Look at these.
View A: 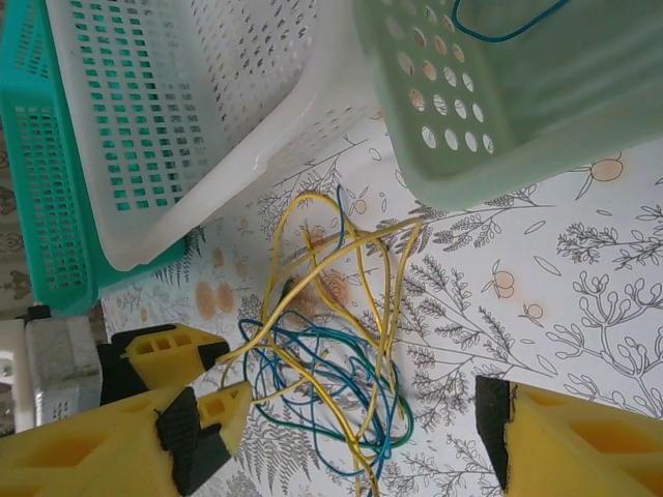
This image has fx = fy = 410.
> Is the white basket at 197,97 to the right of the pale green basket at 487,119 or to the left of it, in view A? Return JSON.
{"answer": "left"}
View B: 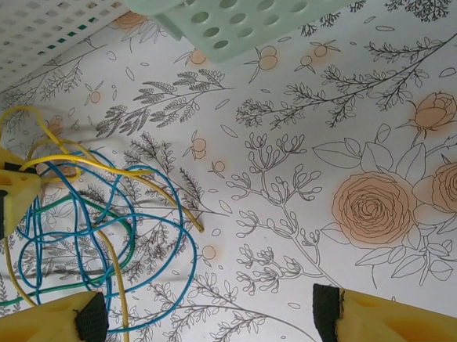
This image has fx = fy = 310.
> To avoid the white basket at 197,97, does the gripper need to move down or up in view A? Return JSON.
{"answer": "down"}
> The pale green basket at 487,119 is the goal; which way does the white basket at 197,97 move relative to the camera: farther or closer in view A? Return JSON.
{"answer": "closer"}
